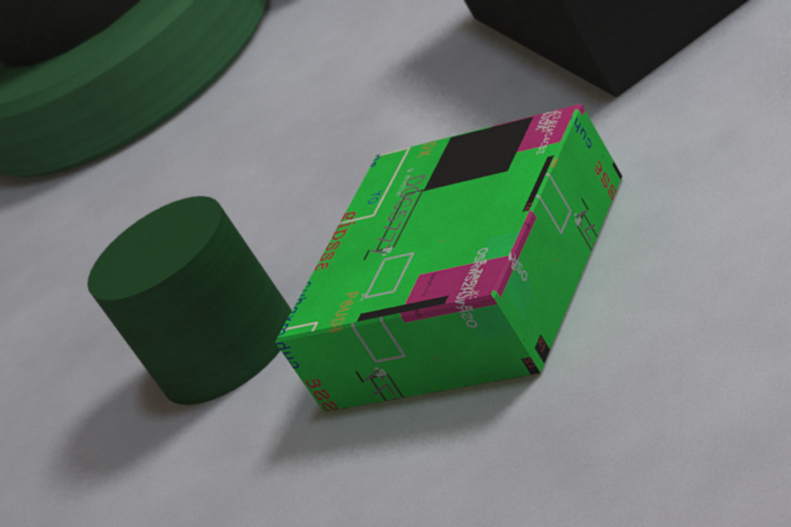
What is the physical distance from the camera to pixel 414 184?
662 mm

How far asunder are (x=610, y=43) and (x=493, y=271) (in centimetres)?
12.3

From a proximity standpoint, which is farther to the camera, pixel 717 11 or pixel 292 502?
pixel 717 11

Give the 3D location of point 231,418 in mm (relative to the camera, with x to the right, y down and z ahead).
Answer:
(-48, 45, 669)

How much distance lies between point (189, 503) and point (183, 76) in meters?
0.26

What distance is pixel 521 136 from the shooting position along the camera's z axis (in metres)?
0.65

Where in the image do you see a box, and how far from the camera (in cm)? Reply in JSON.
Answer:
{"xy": [453, 262], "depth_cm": 61.6}

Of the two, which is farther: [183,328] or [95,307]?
[95,307]

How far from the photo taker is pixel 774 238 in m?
0.60

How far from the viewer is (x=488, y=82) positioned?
2.477 ft

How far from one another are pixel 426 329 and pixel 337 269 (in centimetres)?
4.7

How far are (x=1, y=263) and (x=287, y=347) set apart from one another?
9.39 inches

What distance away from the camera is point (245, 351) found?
0.68m

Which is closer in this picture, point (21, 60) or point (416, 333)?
point (416, 333)

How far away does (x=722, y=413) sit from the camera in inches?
21.79

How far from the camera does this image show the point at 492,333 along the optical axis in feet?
1.97

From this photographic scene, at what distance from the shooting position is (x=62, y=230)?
835 mm

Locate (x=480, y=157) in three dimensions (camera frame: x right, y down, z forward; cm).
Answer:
(2.4, -3.0, 65.4)
